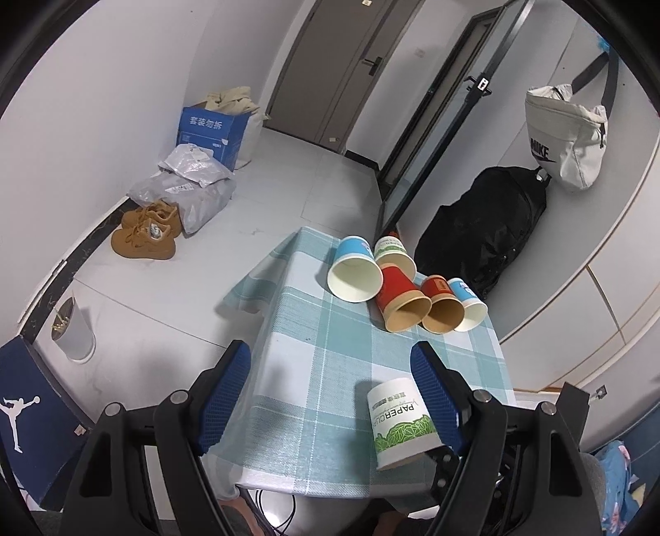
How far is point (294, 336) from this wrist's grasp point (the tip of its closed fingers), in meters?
0.14

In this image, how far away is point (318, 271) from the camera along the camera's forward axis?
0.36 metres

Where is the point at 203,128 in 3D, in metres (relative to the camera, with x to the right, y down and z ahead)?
(-0.557, -0.681, 0.881)

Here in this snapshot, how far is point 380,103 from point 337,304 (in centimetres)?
229.9

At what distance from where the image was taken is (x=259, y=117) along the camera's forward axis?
1113 mm

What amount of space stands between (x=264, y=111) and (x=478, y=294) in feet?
7.66

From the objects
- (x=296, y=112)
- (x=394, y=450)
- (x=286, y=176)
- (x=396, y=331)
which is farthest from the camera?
(x=296, y=112)

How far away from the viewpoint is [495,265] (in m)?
0.54

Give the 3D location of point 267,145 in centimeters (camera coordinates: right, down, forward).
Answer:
(-48.6, -107.1, 175.7)

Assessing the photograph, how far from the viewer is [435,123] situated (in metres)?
1.19

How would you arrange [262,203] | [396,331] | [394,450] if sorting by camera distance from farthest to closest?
[262,203]
[396,331]
[394,450]

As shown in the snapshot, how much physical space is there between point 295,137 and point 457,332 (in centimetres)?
236.4

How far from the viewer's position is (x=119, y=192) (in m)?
0.66

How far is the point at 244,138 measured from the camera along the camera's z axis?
1152mm

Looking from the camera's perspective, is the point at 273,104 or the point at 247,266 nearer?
the point at 247,266

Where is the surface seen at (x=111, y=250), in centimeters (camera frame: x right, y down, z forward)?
(-75.6, -10.9, 63.7)

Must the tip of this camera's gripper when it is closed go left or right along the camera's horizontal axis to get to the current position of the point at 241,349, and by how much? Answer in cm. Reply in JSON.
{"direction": "left", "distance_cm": 3.8}

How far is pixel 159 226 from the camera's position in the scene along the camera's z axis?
2.224 ft

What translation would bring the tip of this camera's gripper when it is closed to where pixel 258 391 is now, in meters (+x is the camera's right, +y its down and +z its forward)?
(-0.064, 0.066, 0.080)

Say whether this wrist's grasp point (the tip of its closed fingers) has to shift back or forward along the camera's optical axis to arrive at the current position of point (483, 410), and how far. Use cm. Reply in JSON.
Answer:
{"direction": "back", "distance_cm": 7.0}

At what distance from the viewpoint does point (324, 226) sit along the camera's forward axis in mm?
1246

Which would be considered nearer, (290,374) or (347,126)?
(290,374)

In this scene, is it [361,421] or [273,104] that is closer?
[361,421]

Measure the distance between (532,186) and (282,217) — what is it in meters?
1.02

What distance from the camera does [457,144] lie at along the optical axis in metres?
0.97

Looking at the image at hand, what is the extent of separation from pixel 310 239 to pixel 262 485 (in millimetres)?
339

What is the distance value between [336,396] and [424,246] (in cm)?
63.4
